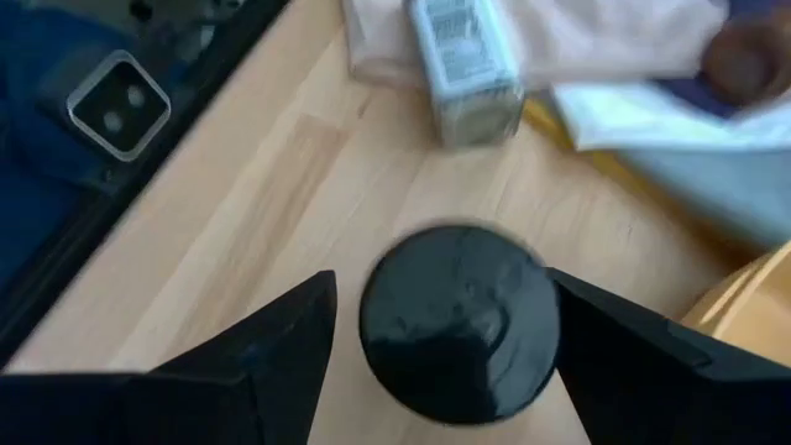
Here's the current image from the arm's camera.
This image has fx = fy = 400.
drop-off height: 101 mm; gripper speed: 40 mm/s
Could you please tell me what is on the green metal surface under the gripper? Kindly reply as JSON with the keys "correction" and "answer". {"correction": "The surface is not green metal; it looks like light brown wood.", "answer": "A glossy dark object and a small box are among the things on it."}
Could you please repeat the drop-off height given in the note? 101 mm
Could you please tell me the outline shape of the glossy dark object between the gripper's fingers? Roughly round
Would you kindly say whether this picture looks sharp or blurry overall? Rather blurry overall
